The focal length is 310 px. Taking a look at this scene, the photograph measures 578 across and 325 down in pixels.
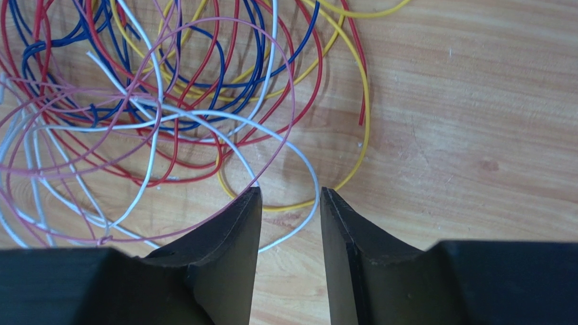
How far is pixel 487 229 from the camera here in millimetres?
160

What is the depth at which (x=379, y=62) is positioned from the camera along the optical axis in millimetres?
149

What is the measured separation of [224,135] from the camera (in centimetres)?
16.6

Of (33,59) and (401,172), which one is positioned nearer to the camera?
(401,172)

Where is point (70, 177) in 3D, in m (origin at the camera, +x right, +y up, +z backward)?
(-0.151, -0.010, -0.210)

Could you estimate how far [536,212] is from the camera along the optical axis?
0.500 feet

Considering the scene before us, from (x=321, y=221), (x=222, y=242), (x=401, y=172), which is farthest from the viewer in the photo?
(x=401, y=172)

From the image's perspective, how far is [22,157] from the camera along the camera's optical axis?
0.21m

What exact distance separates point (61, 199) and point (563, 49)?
30.2cm

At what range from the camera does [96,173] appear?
205 millimetres

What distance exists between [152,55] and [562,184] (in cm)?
21.2

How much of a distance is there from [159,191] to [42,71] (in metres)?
0.10

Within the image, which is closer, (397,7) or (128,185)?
(397,7)

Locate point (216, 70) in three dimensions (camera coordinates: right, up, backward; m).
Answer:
(-0.040, 0.050, -0.167)

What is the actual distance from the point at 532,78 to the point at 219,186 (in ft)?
0.56

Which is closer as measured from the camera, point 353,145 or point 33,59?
point 353,145

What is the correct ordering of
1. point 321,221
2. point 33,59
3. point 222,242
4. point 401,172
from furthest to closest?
point 33,59 → point 401,172 → point 321,221 → point 222,242

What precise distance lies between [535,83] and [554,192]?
0.06m

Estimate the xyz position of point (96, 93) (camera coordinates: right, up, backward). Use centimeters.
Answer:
(-11.7, 4.2, -18.6)

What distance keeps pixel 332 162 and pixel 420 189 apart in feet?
0.16

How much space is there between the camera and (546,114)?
14.0 centimetres

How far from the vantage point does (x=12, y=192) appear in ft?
0.74

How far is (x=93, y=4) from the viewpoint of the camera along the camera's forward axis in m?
0.17
